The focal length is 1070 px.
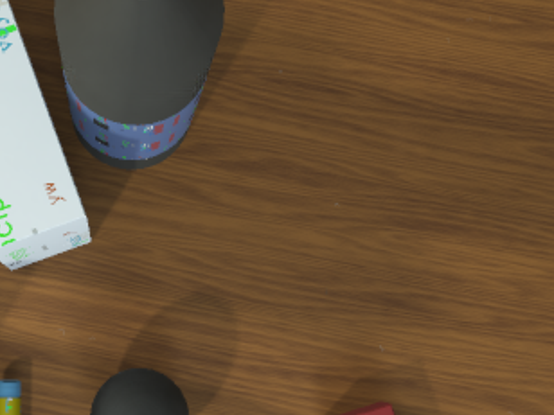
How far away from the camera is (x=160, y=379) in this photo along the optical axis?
70.1cm

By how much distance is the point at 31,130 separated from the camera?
1.999 ft

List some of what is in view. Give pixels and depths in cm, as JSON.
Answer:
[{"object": "bottle", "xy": [137, 42], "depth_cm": 50.8}]

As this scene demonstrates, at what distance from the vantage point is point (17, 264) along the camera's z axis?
722mm

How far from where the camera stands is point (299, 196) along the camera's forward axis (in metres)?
0.782

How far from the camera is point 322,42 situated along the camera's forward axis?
0.800m
